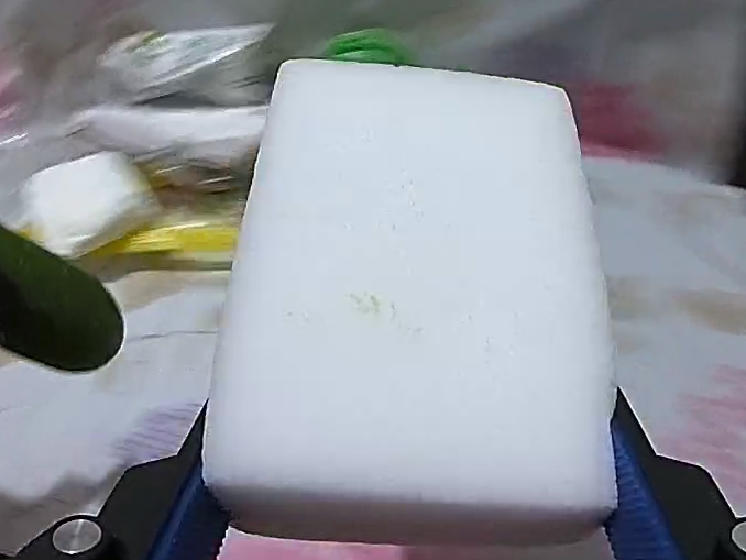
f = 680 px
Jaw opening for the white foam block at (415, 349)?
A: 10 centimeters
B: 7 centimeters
B

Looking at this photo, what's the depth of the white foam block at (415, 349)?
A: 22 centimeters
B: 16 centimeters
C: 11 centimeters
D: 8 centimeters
C

